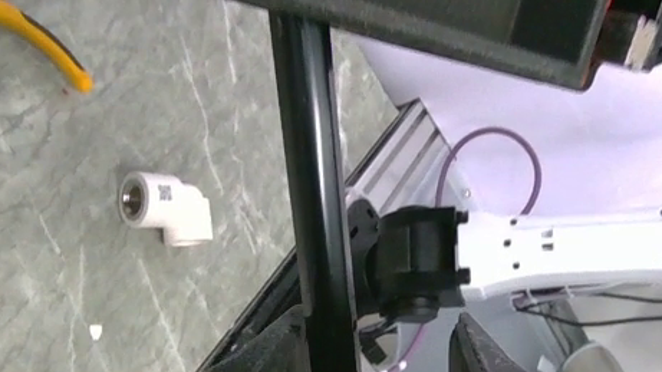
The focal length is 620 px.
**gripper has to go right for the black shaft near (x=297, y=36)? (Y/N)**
N

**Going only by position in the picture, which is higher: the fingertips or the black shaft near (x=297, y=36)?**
The black shaft near (x=297, y=36) is higher in the picture.

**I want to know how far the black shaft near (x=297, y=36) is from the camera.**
About 9.6 cm from the camera.

